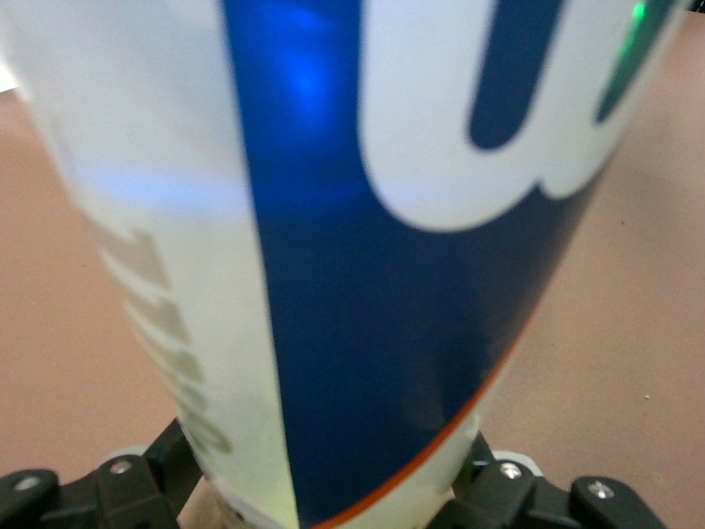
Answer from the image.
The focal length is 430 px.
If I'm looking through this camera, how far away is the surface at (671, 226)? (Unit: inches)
About 12.6in
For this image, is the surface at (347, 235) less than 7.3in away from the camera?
Yes
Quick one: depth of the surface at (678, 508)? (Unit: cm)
About 17.5cm
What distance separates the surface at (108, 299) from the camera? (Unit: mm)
About 235mm
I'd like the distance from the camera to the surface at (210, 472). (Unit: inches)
About 4.7in
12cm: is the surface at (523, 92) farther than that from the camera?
No
